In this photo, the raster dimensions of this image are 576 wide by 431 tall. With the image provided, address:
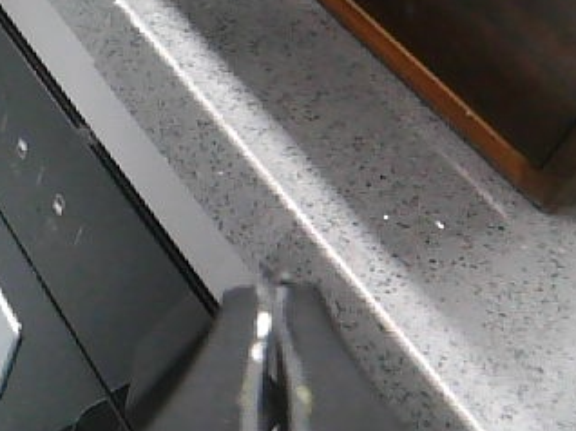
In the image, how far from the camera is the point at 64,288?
1.627 feet

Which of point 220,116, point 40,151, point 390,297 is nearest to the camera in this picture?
point 390,297

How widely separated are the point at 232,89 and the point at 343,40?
0.092 metres

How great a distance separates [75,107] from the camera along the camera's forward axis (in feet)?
1.440

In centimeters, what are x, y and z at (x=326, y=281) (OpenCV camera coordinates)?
(1.4, 2.3, 32.3)

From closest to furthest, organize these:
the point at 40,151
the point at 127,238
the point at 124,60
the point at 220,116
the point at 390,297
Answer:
the point at 390,297 → the point at 220,116 → the point at 124,60 → the point at 127,238 → the point at 40,151

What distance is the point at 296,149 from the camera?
35.8 cm

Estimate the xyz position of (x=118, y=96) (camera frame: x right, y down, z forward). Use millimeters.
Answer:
(-78, -54, 401)

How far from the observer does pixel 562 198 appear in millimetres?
396

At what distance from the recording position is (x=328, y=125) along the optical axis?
0.381 metres

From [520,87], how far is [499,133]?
25 millimetres

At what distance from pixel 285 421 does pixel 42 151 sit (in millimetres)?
408

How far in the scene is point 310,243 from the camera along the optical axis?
12.84 inches

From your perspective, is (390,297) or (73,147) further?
(73,147)

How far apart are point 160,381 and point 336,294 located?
152mm

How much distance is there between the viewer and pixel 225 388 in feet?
0.292

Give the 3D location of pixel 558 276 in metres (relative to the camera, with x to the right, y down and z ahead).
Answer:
(0.109, 0.024, 0.367)

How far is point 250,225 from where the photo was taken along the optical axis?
1.141 feet

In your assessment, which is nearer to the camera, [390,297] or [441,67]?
[390,297]

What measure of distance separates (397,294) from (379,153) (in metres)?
0.081

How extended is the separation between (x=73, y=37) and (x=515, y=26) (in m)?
0.208

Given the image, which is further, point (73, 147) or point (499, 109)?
point (73, 147)

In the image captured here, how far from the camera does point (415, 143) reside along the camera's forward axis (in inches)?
15.61
